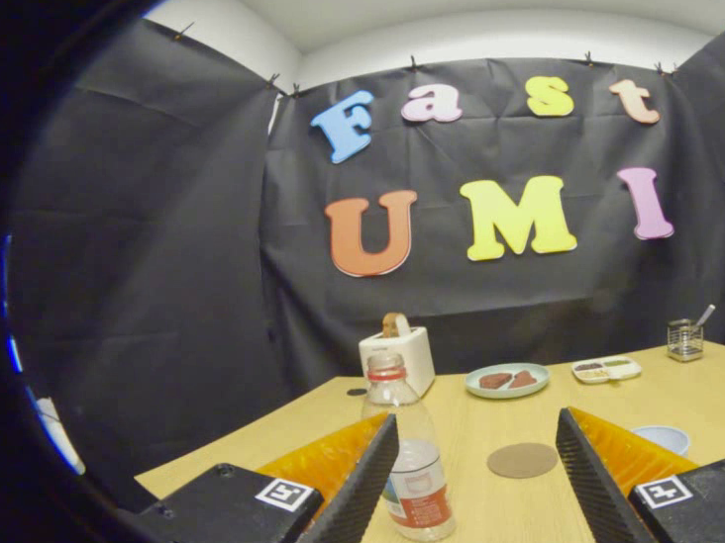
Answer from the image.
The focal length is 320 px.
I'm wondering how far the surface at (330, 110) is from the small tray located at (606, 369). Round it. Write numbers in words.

Fifty-six inches

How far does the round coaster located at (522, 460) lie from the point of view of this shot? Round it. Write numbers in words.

Thirteen inches

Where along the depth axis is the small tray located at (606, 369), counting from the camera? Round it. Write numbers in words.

Twenty-one inches

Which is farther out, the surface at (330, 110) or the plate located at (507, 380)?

The surface at (330, 110)

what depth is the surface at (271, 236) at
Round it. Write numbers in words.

Forty-five inches

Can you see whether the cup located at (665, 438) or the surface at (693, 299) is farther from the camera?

The surface at (693, 299)

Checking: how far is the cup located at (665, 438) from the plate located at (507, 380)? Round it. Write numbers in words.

Nineteen inches

